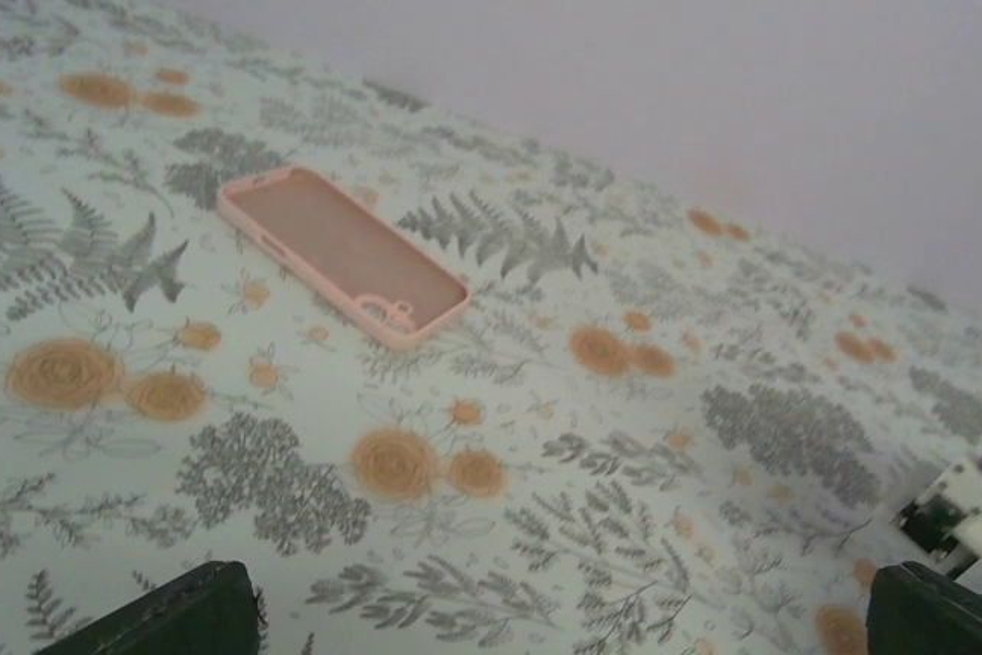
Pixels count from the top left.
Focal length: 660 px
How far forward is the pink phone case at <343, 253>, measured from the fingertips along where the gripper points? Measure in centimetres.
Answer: 31
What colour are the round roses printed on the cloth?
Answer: The printed roses are orange.
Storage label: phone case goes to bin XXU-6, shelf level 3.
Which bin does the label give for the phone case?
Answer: The label gives bin XXU-6.
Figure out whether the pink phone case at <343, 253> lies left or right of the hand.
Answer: left
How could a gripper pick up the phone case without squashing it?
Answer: Grip its long sides gently
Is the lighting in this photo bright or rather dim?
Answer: Rather dim
